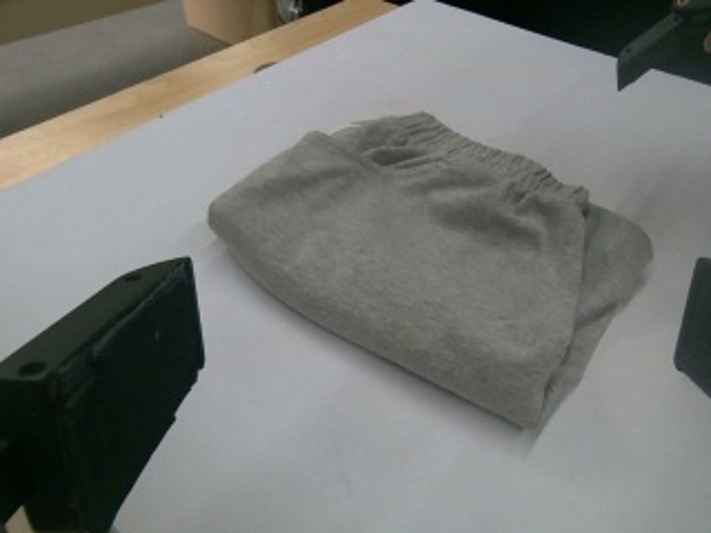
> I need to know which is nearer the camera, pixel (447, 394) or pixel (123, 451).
pixel (123, 451)
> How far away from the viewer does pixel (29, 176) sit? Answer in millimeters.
366
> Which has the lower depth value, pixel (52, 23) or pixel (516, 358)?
pixel (516, 358)
